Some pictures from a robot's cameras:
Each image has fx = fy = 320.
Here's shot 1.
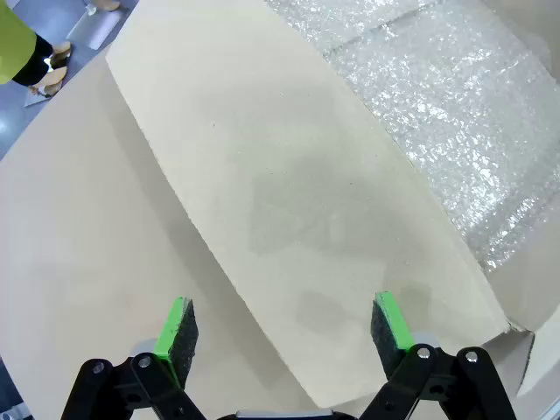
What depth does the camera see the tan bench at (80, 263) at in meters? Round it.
From the viewpoint of this photo, the tan bench at (80, 263) is 0.26 m away.
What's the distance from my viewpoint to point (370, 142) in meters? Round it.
Point (370, 142) has a depth from the camera of 0.14 m.
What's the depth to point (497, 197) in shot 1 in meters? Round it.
The camera depth at point (497, 197) in shot 1 is 0.21 m.
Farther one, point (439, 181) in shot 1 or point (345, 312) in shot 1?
As for point (439, 181) in shot 1 and point (345, 312) in shot 1, the farther away is point (439, 181) in shot 1.
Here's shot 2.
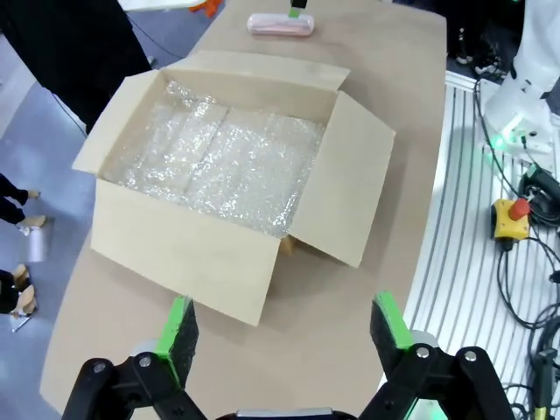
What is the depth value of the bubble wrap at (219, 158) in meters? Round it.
In camera coordinates, the bubble wrap at (219, 158) has a depth of 0.56 m.
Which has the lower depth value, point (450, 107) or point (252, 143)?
Of the two, point (450, 107) and point (252, 143), the one nearest the camera is point (252, 143).
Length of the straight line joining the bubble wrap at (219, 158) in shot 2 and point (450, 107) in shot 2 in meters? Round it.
distance from the bubble wrap at (219, 158) in shot 2 to point (450, 107) in shot 2 is roughly 0.61 m
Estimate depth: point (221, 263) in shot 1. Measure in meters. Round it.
In camera coordinates, point (221, 263) in shot 1 has a depth of 0.20 m.
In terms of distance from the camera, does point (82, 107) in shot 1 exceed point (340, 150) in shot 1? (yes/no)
Yes
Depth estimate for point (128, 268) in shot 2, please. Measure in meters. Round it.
The camera is separated from point (128, 268) in shot 2 by 0.52 m.
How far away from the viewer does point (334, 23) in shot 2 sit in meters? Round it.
Seen from the camera, point (334, 23) in shot 2 lies at a depth of 0.67 m.
